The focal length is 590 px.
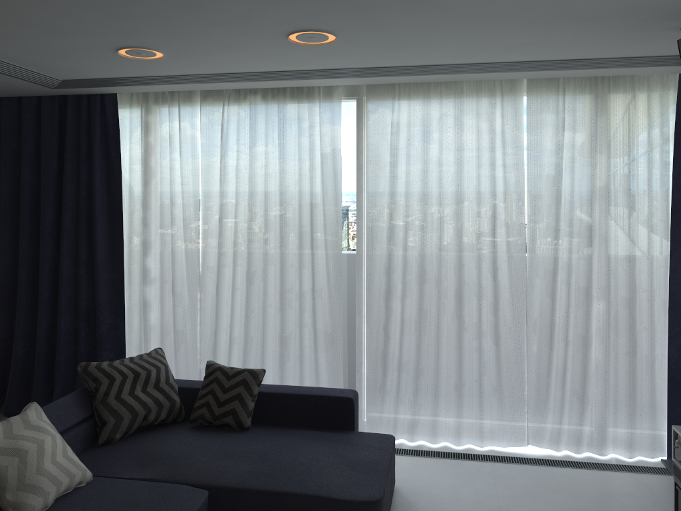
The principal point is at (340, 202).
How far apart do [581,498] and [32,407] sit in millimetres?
3035

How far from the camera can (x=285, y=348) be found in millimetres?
4361

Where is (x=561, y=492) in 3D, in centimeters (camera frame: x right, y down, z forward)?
(131, 170, 347)

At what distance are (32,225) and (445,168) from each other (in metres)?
3.28

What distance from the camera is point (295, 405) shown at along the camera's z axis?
370 centimetres

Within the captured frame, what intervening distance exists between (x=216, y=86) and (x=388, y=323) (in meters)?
2.11

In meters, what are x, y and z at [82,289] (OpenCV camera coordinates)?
(-2.01, 0.67, 4.59)

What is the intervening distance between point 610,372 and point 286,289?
230cm

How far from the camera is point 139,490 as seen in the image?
2840 mm

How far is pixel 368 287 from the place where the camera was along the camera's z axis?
13.9 ft

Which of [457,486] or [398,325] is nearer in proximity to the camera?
[457,486]

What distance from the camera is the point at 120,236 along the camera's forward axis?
4.56 m

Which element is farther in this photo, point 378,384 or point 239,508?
point 378,384

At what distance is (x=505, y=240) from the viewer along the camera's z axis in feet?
13.3

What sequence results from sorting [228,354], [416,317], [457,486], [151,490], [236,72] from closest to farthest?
1. [151,490]
2. [457,486]
3. [236,72]
4. [416,317]
5. [228,354]

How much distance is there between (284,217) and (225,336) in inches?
40.8

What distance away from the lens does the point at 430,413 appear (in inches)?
163

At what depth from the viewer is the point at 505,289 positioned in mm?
4085

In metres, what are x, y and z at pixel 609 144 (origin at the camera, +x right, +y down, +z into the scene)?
(1.80, -0.39, 3.94)

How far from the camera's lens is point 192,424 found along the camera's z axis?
3626mm

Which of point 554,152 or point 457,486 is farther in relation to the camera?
point 554,152

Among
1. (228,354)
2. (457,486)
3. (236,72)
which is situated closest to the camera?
(457,486)

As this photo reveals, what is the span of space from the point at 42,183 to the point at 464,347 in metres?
3.45
